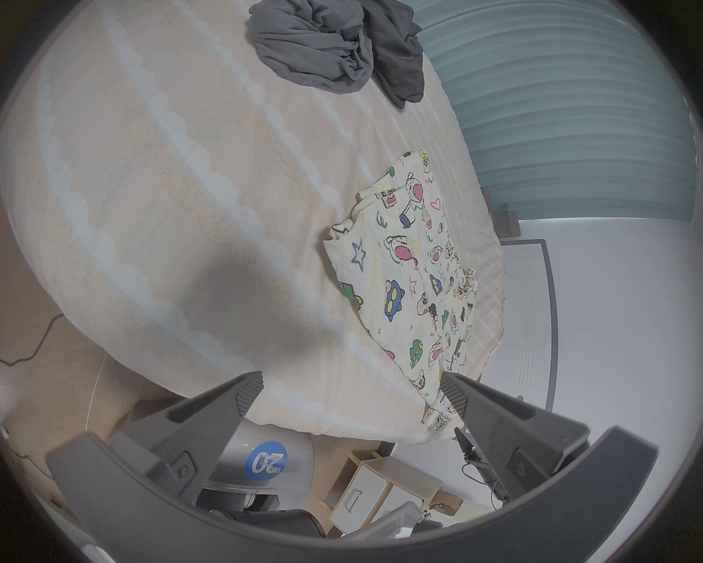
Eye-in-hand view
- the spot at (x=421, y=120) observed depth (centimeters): 35.7
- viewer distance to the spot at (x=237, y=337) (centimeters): 11.2
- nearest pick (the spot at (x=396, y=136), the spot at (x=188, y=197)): spot at (x=188, y=197)
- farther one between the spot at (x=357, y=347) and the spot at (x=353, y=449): spot at (x=353, y=449)
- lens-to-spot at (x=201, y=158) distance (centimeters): 8.8
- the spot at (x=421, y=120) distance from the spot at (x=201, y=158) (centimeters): 48.5
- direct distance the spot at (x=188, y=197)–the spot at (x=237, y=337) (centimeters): 9.3
